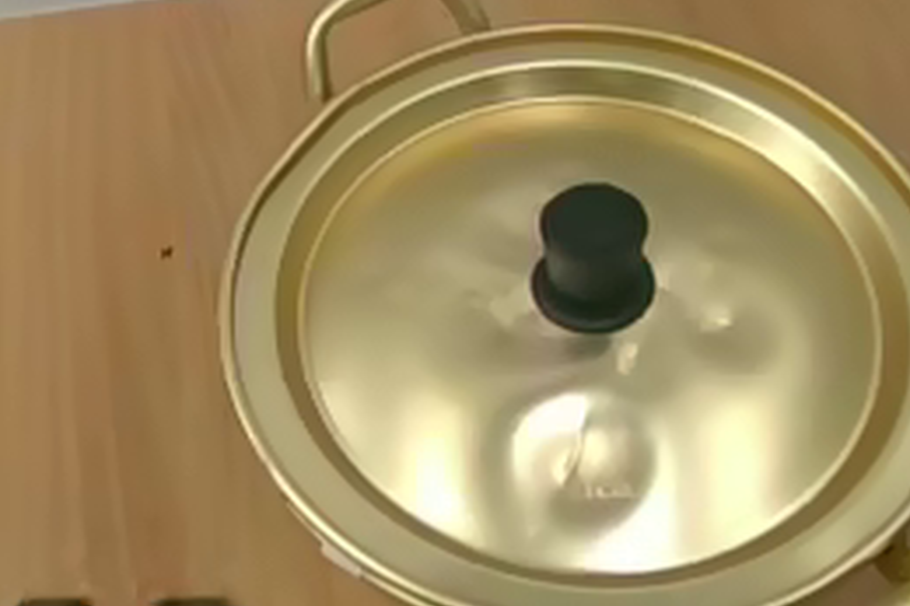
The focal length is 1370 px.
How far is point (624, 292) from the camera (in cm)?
30.9
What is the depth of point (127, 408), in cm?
40.3
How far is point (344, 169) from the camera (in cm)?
34.9
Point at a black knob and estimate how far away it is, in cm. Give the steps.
Pixel: (596, 260)
Edge pixels: (591, 183), (591, 334)
Span in pixels = 334 - 183 = 151 px
Actual span ≈ 3.4 cm
Depth = focal length · actual span / span in pixels = 1370 · 3.4 / 151 = 30.8 cm
